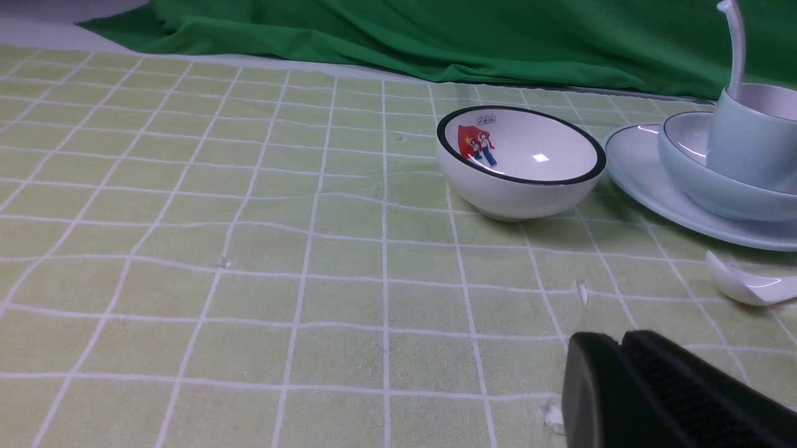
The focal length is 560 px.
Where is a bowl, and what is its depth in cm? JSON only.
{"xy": [521, 162], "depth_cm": 41.8}
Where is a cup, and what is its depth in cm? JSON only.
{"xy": [751, 156], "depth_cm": 38.1}
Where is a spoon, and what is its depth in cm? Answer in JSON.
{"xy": [754, 290], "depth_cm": 34.5}
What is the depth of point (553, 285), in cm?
34.2
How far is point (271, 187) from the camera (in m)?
0.401
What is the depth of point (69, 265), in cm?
31.7
